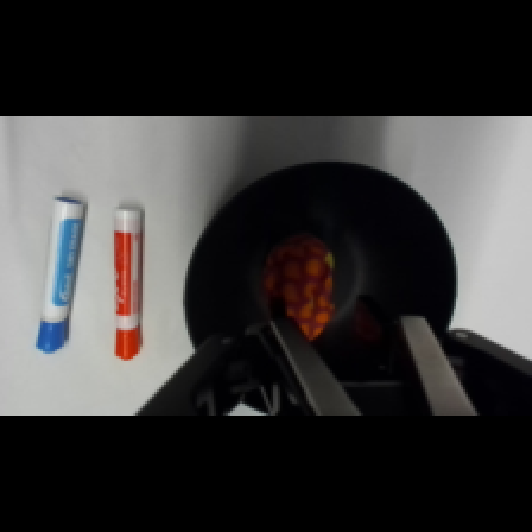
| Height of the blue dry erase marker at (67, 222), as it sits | 0.6 inches |
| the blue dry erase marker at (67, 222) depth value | 7.9 inches |
